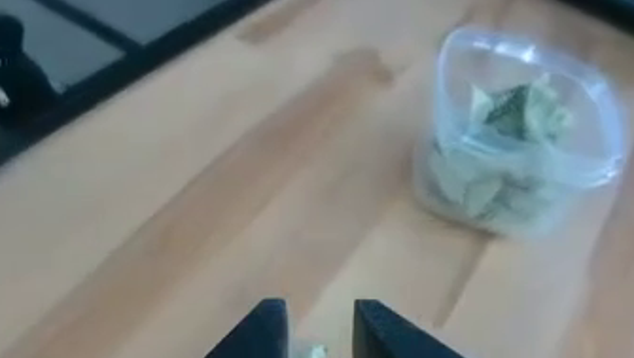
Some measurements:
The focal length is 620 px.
Along the camera's viewing axis, the point at (432, 237) is 281 millimeters out.
Along the camera's viewing axis, the point at (337, 17) is 406 millimeters out.
Along the camera's viewing axis, the point at (578, 110) is 293 millimeters out.
Along the camera's viewing axis, the point at (59, 273) is 221 millimeters out.
Along the camera's viewing axis, the point at (178, 173) is 272 millimeters out.
Along the camera's viewing axis, the point at (146, 131) is 287 millimeters out.
The distance between the lens and the point at (231, 38) is 359 millimeters.
